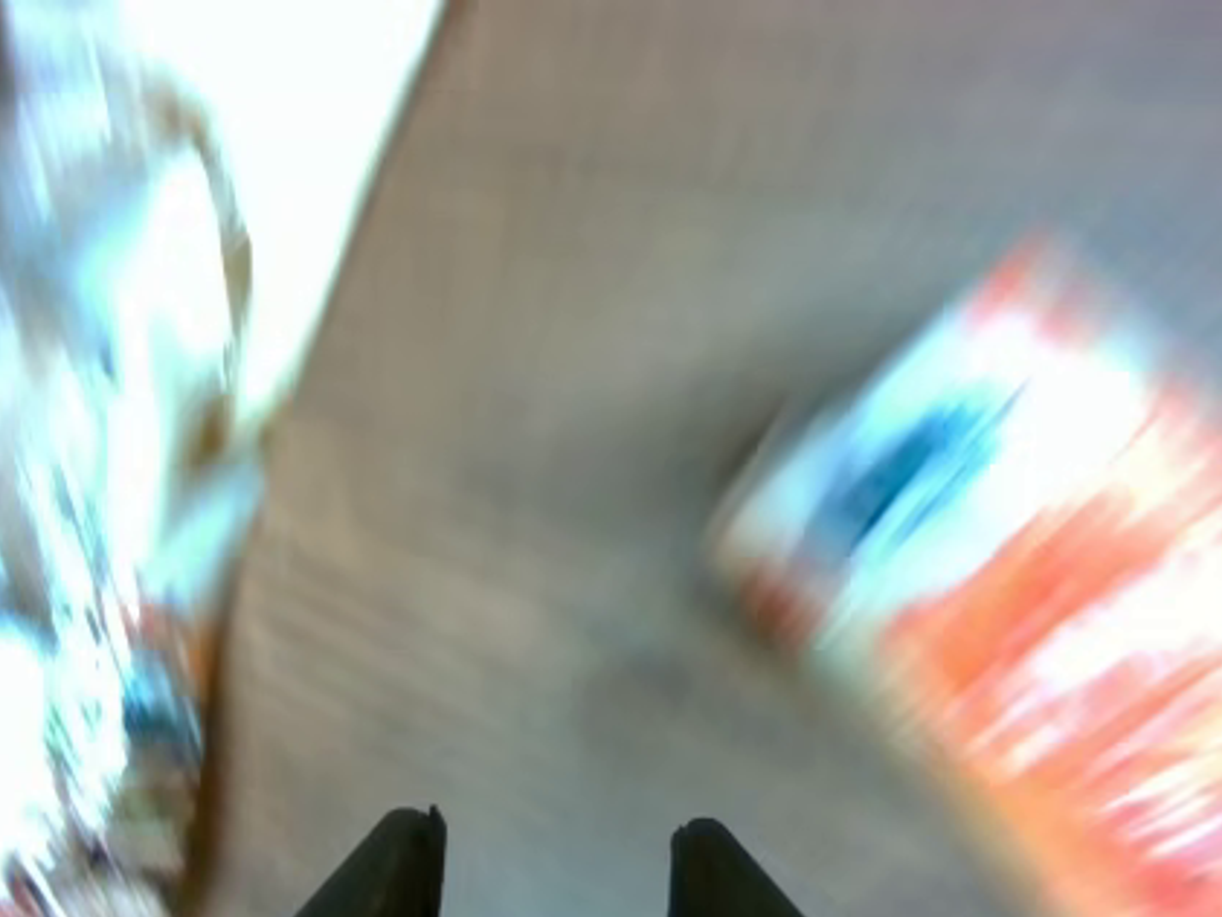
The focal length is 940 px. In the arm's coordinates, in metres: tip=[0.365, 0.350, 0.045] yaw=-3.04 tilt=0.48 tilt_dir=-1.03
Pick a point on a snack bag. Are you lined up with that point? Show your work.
Snack bag: pixel (1162, 663)
Spot straight below the gripper: (640, 742)
Gap right in the image ≈ 0.074 m
Gap up in the image ≈ 0.016 m
Image right, in the arm's axes = (cos(yaw), sin(yaw)) = (cos(-3.04), sin(-3.04)) = (-0.995, -0.101)
Image up, in the arm's axes = (-sin(yaw), cos(yaw)) = (0.101, -0.995)
Move = gap right × image right + gap up × image up = 0.074 × (-0.995, -0.101) + 0.016 × (0.101, -0.995) = (-0.072, -0.023) m
Goal = tip + move = (0.365, 0.350) + (-0.072, -0.023) = (0.293, 0.327) m
Length of the move = √((-0.072)² + (-0.023)²) = 0.076 m
Lined up (within 0.02 m)? 0.076 ≥ 0.02, so no
